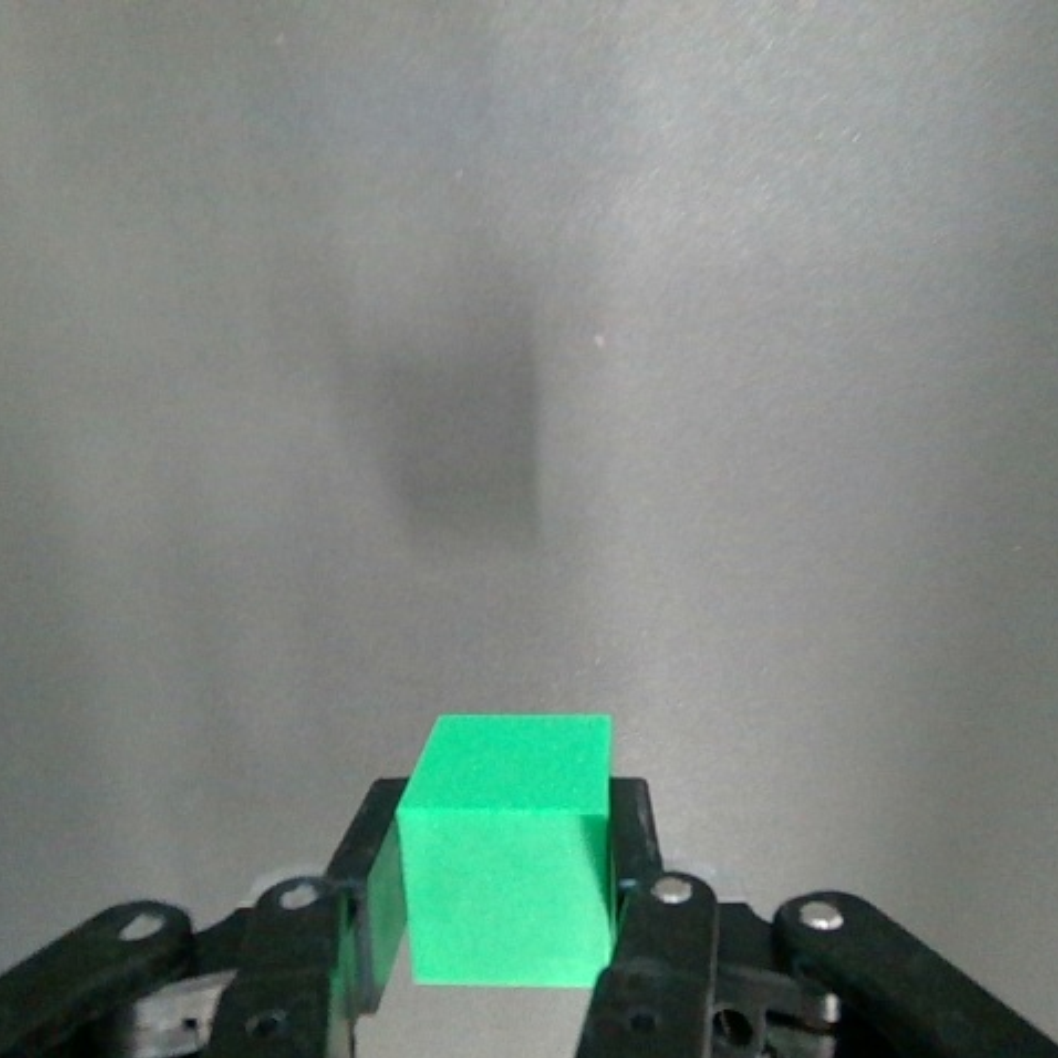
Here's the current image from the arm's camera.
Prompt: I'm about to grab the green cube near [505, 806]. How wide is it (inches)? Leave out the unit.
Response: 1.3

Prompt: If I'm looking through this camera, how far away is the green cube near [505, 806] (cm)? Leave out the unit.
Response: 13.8

